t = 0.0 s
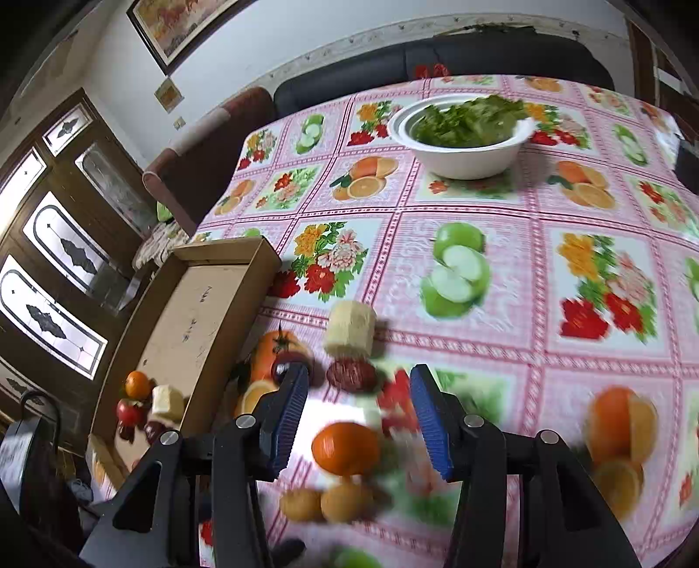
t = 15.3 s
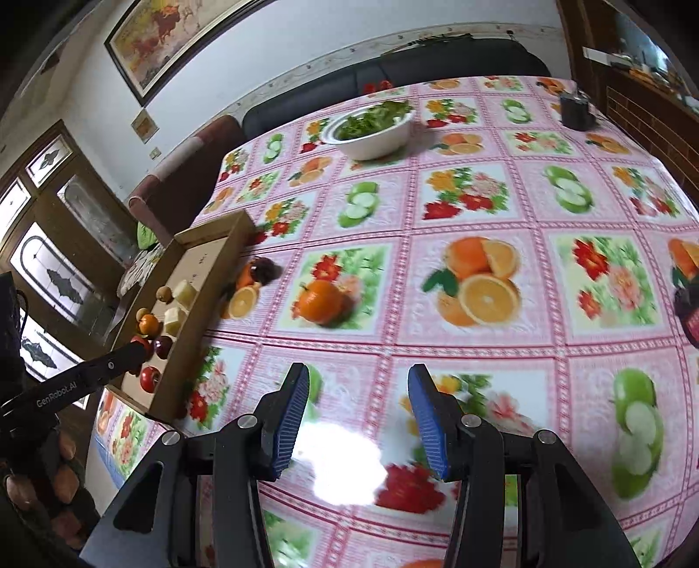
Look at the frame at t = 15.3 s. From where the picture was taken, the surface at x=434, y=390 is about 9.4 cm away.
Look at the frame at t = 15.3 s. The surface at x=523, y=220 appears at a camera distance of 20.7 cm.
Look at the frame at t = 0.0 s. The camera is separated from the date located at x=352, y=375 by 15.7 cm.
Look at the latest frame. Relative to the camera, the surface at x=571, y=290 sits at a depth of 15.5 cm.
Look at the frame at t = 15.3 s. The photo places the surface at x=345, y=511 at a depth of 12.8 cm.
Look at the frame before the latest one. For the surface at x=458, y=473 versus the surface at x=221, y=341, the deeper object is the surface at x=221, y=341.
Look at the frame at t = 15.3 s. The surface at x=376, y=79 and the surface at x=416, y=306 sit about 140.2 cm from each other.
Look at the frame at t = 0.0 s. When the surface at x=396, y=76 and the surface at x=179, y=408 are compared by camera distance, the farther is the surface at x=396, y=76.
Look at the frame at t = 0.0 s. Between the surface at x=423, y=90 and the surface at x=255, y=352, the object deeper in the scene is the surface at x=423, y=90.
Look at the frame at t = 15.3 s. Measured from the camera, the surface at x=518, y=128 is 30.2 cm away.
